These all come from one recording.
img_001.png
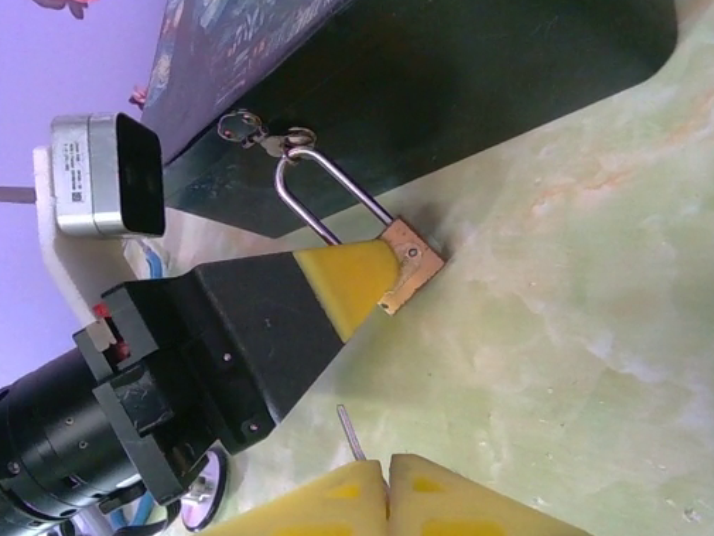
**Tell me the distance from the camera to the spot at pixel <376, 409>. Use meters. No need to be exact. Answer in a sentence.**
The camera is separated from the spot at pixel <376, 409> by 0.22 metres.

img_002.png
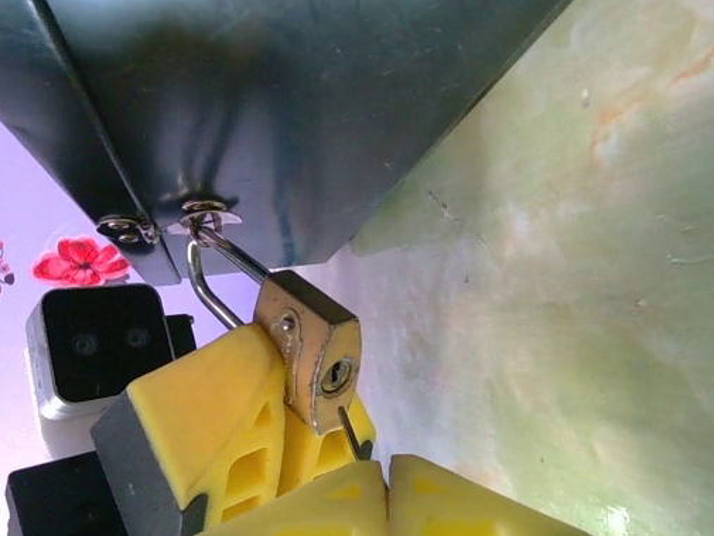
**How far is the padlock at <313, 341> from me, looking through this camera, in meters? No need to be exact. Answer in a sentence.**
Measured from the camera, the padlock at <313, 341> is 0.12 metres away.

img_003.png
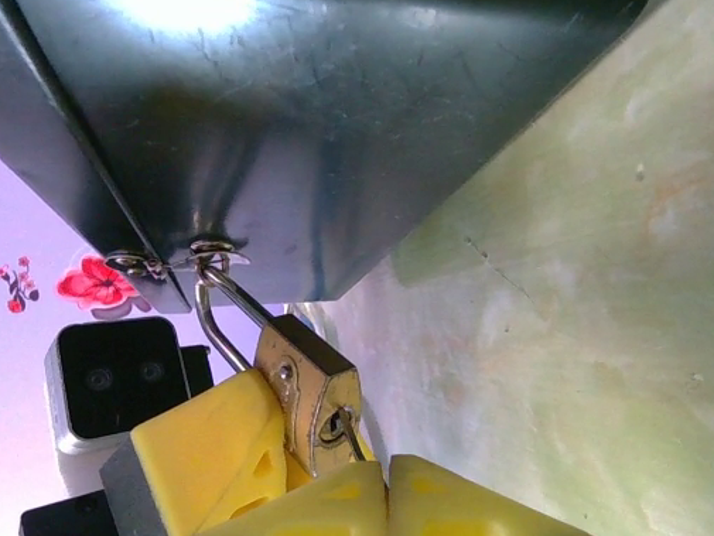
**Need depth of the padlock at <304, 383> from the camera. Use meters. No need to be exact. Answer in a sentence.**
From the viewpoint of this photo, the padlock at <304, 383> is 0.12 metres away.

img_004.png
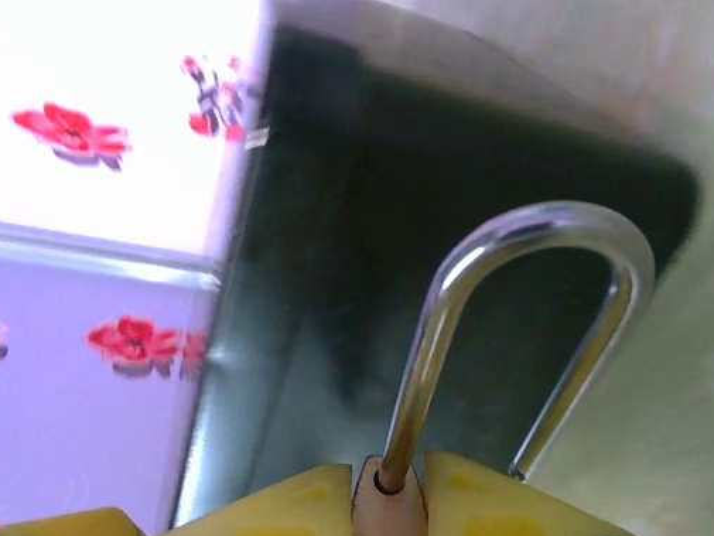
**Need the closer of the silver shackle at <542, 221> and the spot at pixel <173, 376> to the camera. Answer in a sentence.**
Comparing the silver shackle at <542, 221> and the spot at pixel <173, 376>, the smaller distance from the camera belongs to the silver shackle at <542, 221>.

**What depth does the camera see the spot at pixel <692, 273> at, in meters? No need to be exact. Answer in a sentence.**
The depth of the spot at pixel <692, 273> is 0.10 metres.

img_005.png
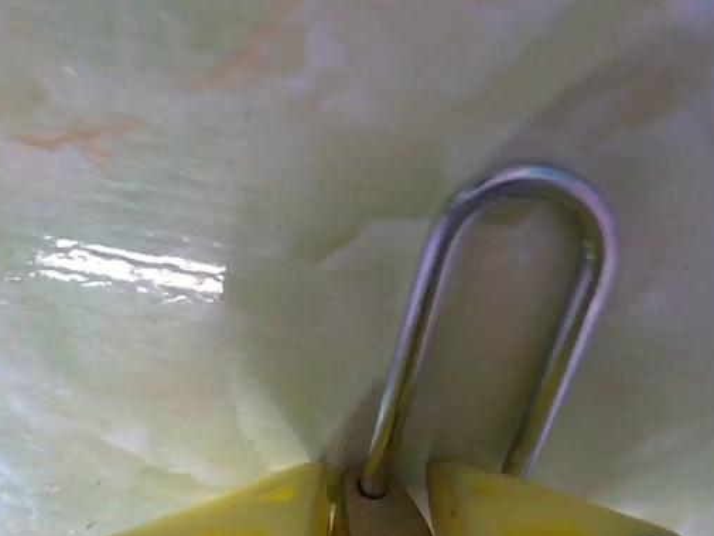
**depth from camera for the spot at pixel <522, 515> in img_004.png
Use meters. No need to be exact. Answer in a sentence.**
The spot at pixel <522, 515> in img_004.png has a depth from the camera of 0.07 metres.

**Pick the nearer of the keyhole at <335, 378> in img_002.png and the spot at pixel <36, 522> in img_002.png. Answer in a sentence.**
Between the spot at pixel <36, 522> in img_002.png and the keyhole at <335, 378> in img_002.png, the nearer to the camera turns out to be the keyhole at <335, 378> in img_002.png.

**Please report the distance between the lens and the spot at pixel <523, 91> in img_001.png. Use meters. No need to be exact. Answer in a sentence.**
In camera coordinates, the spot at pixel <523, 91> in img_001.png has a depth of 0.17 metres.

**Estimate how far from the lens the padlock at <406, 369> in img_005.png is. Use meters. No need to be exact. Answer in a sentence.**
In camera coordinates, the padlock at <406, 369> in img_005.png has a depth of 0.08 metres.

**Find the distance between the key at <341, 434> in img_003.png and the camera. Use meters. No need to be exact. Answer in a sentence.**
The range from the camera to the key at <341, 434> in img_003.png is 0.12 metres.

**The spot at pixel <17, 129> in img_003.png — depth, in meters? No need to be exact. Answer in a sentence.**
Measured from the camera, the spot at pixel <17, 129> in img_003.png is 0.08 metres away.

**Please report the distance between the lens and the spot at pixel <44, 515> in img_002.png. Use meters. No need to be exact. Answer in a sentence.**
The spot at pixel <44, 515> in img_002.png appears at a camera distance of 0.15 metres.

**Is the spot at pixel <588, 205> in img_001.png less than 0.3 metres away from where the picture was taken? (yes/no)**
Yes.

